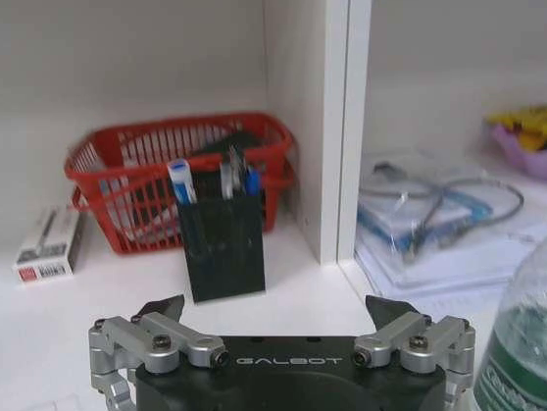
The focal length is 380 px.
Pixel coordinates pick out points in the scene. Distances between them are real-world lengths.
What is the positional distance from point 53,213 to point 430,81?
0.588 meters

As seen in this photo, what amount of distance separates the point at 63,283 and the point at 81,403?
165 mm

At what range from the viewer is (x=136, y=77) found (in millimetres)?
506

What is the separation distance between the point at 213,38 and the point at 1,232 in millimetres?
386

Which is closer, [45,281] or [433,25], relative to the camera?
[45,281]

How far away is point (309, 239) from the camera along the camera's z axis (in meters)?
0.441

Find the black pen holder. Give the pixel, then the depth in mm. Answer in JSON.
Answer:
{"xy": [221, 246], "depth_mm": 343}

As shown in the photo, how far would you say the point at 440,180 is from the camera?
523mm

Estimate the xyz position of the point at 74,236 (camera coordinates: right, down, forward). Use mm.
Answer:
(-239, 38, 446)

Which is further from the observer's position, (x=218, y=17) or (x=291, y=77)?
(x=218, y=17)

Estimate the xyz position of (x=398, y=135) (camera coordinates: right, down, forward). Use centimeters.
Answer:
(20.6, -11.5, 64.5)

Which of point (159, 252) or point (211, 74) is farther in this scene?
point (211, 74)

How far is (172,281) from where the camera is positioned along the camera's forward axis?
40.0 cm

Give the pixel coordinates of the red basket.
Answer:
[116, 164]

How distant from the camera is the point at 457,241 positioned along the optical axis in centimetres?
41.7

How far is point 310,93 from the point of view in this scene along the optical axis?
0.368 metres

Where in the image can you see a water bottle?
[526, 360]

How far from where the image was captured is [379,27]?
555mm

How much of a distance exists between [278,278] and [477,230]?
230mm

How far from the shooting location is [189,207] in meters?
0.318
